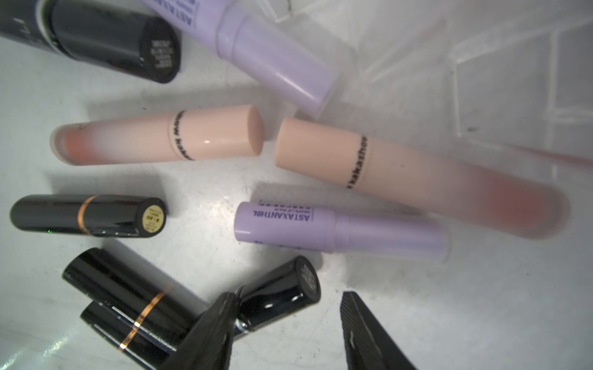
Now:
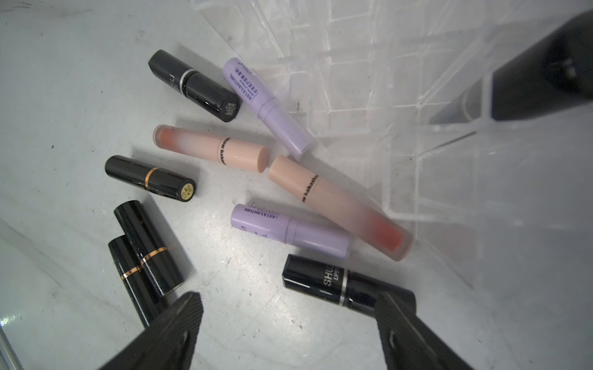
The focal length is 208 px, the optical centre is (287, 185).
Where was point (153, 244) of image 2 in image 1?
[139, 297]
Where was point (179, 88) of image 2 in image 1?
[48, 44]
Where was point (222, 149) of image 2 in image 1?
[178, 137]
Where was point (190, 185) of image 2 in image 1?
[154, 207]
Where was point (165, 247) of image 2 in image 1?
[160, 293]
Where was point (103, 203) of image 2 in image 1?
[54, 261]
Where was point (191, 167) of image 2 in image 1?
[145, 178]
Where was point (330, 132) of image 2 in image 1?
[365, 36]
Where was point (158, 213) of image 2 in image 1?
[131, 253]
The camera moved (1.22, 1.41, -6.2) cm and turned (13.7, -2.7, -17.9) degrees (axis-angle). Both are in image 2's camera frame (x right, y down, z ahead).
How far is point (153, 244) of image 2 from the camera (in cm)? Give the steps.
Match in image 1: (139, 297)
Lens distortion: small, but non-square pixels can throw off triangulation
Estimated depth: about 17.1 cm
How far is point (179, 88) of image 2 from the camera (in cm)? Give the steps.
Match in image 1: (48, 44)
Lens distortion: small, but non-square pixels can throw off triangulation
Estimated depth: about 15.6 cm
